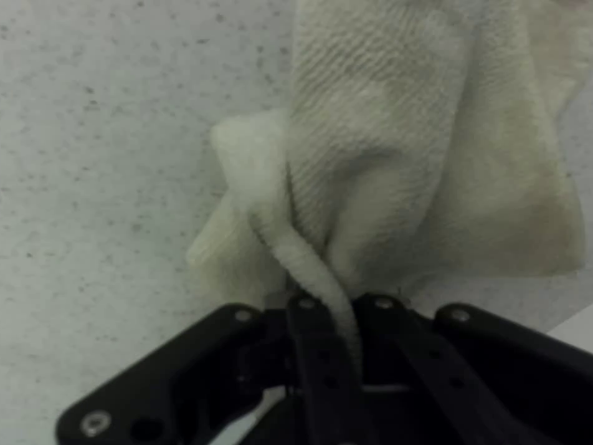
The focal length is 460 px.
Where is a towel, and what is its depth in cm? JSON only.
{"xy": [400, 182], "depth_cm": 13.3}
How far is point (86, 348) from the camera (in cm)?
20.6
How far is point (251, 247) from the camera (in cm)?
15.0
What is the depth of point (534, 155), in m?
0.15
